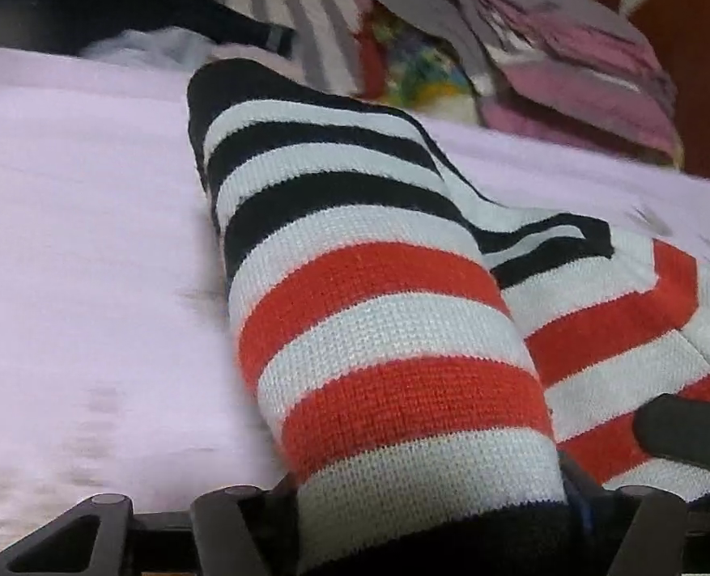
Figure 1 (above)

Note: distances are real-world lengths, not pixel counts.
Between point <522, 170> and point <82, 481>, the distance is 42.5 cm.
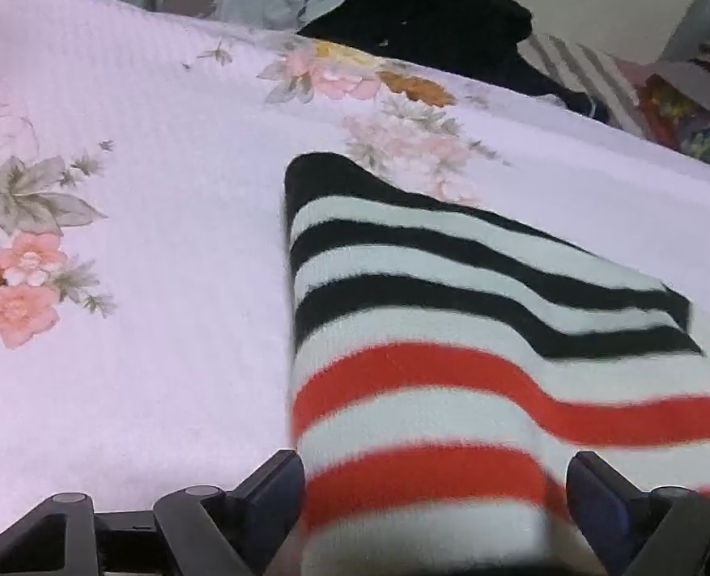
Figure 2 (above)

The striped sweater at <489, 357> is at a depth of 18.5 cm.
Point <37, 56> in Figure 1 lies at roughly 41.4 cm from the camera.
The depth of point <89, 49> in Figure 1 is 79.4 cm.
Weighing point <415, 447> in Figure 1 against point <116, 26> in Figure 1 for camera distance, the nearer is point <415, 447> in Figure 1.
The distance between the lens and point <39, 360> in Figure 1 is 25.6 cm.
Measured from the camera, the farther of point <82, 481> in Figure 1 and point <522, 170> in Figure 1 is point <522, 170> in Figure 1.
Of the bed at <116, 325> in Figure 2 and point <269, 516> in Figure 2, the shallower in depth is point <269, 516> in Figure 2.
